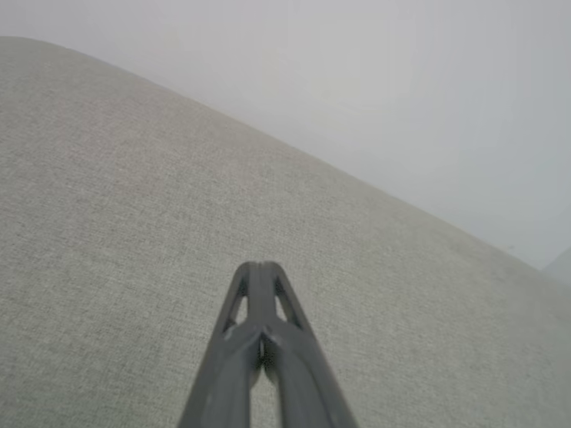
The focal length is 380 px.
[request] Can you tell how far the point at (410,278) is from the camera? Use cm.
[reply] 33.5 cm
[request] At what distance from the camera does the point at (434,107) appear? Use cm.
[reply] 62.5 cm
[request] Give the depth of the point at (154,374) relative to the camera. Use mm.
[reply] 177 mm
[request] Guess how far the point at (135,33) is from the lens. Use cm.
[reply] 54.7 cm
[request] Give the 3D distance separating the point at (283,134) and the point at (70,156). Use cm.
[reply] 42.2 cm
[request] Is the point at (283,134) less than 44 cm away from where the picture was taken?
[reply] No
